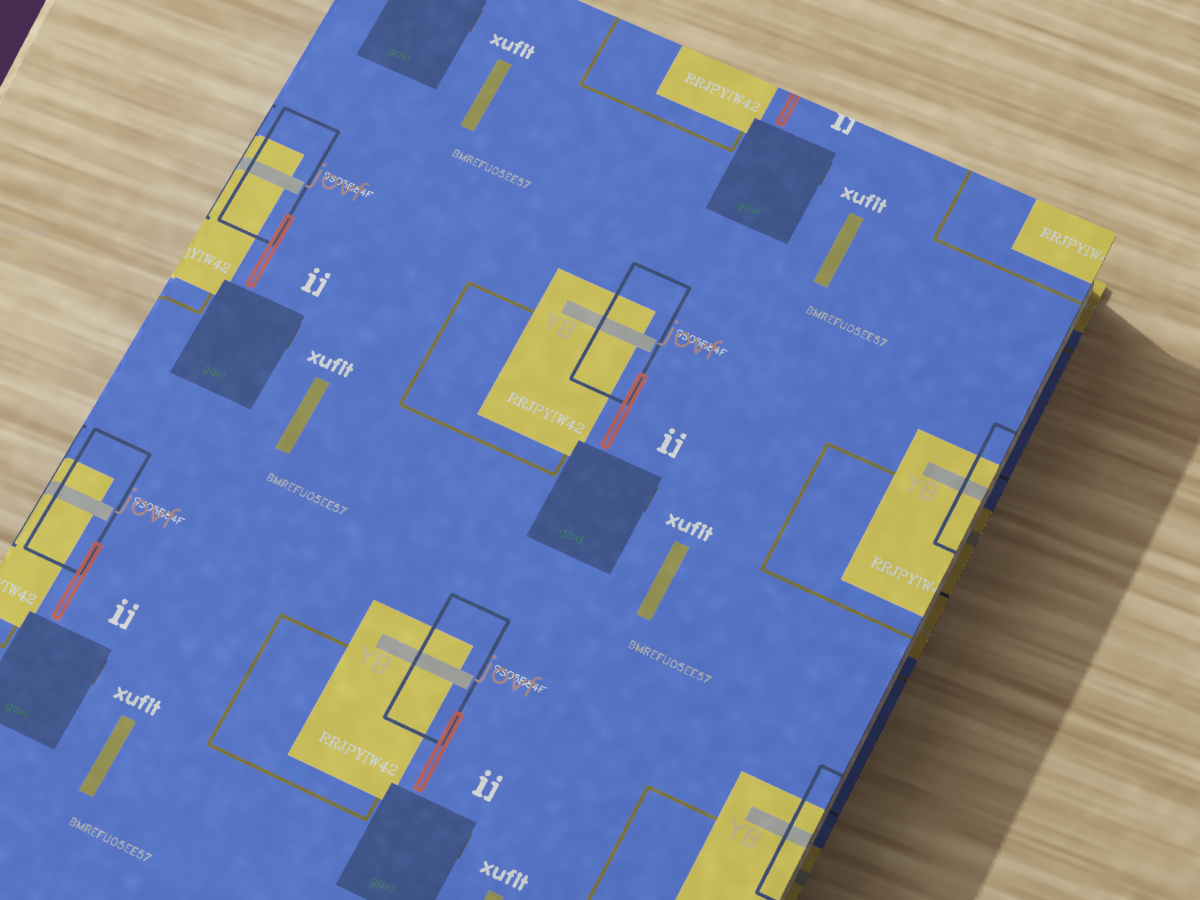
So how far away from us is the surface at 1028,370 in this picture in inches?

27 in.

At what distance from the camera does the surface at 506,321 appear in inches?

28 in.

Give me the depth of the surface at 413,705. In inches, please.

27 in.

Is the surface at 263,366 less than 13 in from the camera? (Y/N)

N.

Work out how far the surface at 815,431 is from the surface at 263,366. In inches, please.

3 in.

